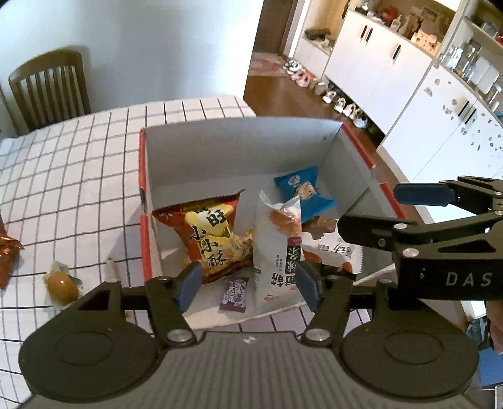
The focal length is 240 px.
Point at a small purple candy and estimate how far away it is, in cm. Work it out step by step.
Position in the image: (233, 291)
Edge pixels: (224, 292), (245, 295)
Span in the image = √((245 - 224)² + (295 - 292)²) = 21 px
Actual span ≈ 2.4 cm
Depth = focal length × actual span / span in the image = 240 × 2.4 / 21 = 27.4 cm
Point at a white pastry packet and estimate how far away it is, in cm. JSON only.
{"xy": [278, 252], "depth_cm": 23.4}
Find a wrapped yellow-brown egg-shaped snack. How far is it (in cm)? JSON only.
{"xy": [61, 284], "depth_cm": 19.4}
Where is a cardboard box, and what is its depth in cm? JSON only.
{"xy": [239, 147], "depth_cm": 30.3}
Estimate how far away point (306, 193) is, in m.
0.302
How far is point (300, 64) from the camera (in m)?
2.294
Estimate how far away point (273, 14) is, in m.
1.996
